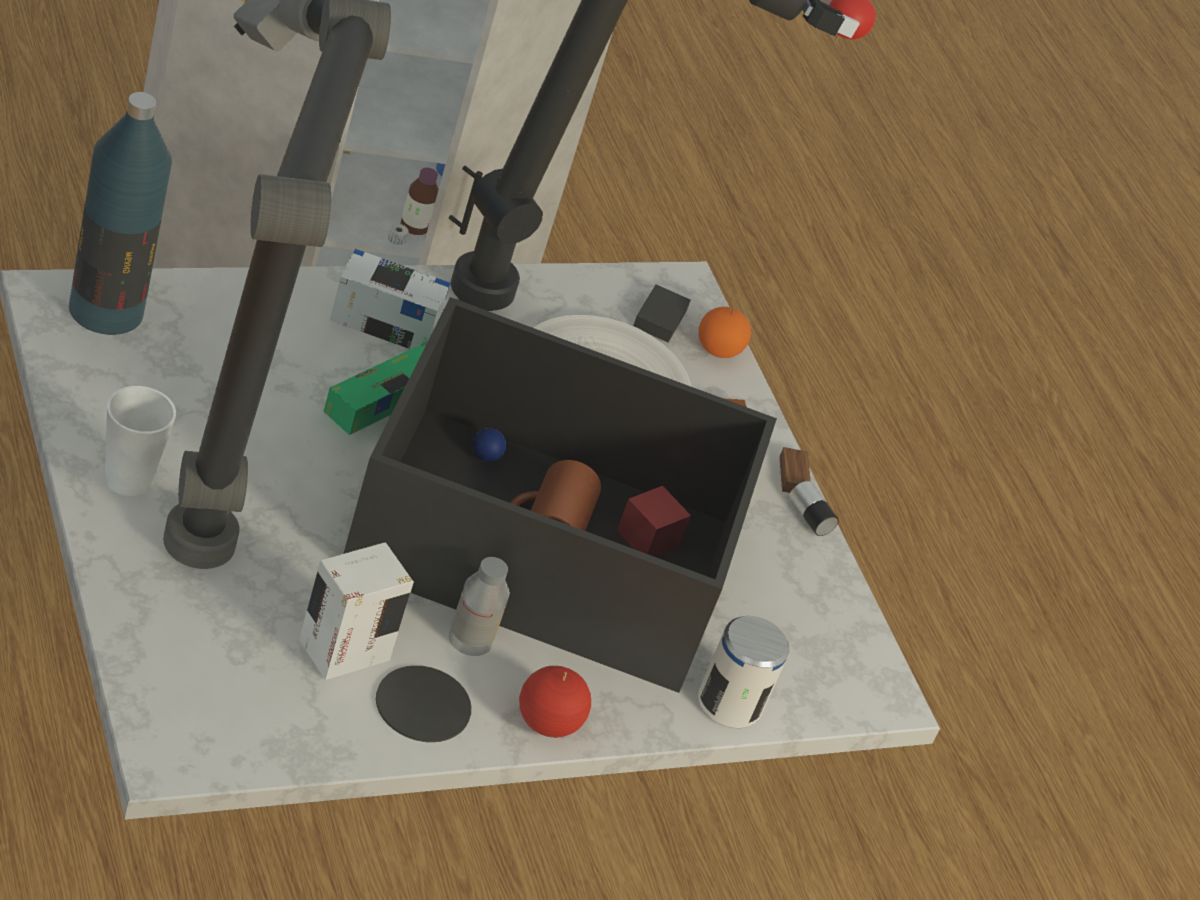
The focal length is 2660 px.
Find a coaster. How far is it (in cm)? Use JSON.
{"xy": [423, 703], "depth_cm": 282.5}
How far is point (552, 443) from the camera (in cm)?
314.3
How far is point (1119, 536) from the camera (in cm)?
469.2
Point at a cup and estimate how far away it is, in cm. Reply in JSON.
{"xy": [136, 438], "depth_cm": 286.6}
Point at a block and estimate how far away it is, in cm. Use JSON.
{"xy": [653, 522], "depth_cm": 304.1}
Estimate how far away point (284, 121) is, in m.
4.019
